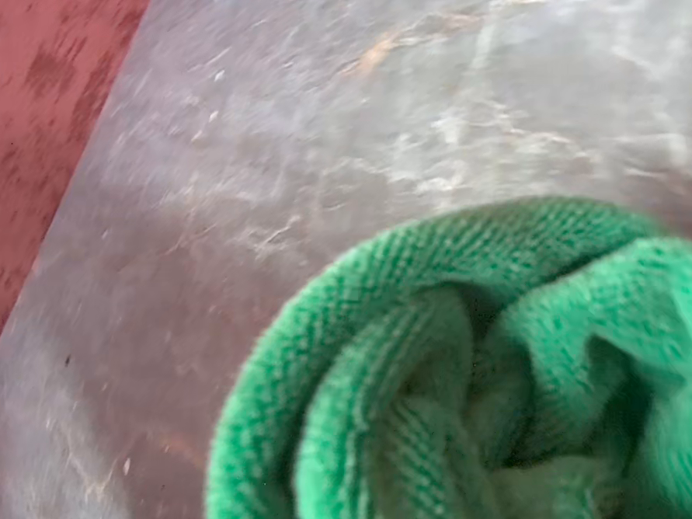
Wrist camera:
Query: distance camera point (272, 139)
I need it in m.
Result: 0.276
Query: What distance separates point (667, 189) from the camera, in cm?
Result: 10.8
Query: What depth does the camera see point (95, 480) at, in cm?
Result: 31.1
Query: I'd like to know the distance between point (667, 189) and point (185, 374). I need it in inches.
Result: 8.9
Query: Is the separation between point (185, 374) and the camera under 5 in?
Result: no
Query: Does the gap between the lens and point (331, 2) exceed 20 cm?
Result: yes
